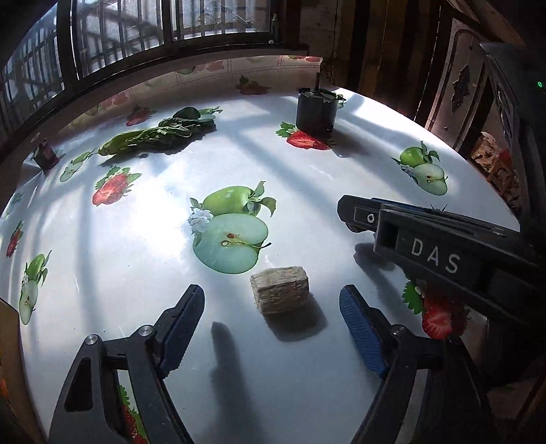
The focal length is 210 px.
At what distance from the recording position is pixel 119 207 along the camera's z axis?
178 mm

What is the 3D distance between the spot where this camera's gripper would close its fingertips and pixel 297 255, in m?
0.033

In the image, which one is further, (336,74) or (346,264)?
(336,74)

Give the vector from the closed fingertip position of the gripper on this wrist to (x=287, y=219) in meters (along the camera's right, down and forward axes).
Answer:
(0.013, -0.044, 0.044)

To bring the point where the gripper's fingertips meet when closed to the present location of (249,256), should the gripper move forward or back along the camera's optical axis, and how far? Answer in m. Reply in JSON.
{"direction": "forward", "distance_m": 0.021}

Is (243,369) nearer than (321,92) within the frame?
Yes

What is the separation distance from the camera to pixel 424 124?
1.658 meters

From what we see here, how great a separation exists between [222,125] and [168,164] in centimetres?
11.2

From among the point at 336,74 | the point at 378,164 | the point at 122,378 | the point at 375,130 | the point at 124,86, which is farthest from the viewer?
the point at 336,74

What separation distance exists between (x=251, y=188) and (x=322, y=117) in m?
0.152

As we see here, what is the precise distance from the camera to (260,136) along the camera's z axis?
264 mm

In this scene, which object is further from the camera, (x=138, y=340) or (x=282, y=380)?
(x=282, y=380)

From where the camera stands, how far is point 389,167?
9.19 inches

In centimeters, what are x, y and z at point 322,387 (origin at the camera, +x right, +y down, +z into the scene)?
(3.0, 9.3, 9.6)

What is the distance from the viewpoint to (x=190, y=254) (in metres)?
0.150

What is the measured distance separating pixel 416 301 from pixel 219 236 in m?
0.164

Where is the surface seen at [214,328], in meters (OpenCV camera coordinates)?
(-0.036, 0.062, 0.118)

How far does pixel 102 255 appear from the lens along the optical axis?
0.469ft

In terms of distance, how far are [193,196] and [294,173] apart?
4.12 inches

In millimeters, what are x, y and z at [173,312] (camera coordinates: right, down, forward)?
(-45, 38, 83)

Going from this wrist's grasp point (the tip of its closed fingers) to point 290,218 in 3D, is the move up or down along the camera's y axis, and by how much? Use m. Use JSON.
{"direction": "up", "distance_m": 0.045}

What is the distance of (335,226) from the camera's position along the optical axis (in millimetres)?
170

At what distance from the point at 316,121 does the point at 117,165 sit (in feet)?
0.945

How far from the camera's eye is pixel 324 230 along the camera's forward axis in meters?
0.168

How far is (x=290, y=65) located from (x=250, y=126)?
292 mm

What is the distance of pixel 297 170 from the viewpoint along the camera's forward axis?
216 millimetres

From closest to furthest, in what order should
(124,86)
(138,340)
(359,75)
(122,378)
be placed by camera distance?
(138,340) → (122,378) → (124,86) → (359,75)
